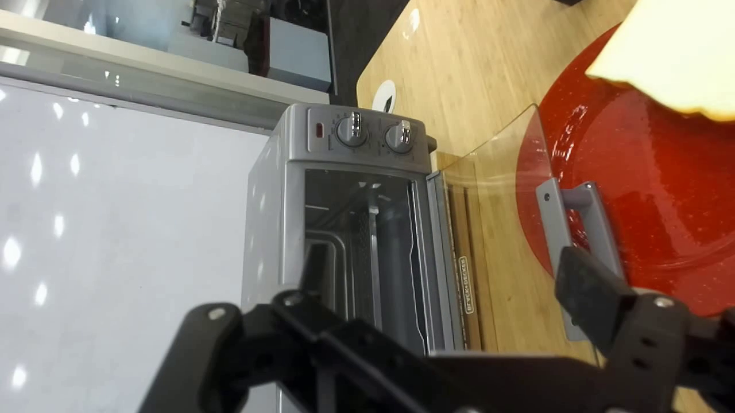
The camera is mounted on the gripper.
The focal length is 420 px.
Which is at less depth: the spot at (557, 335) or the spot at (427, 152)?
The spot at (557, 335)

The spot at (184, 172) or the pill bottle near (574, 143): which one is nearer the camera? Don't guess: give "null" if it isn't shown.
null

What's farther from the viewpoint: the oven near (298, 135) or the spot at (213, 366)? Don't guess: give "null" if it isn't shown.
The oven near (298, 135)

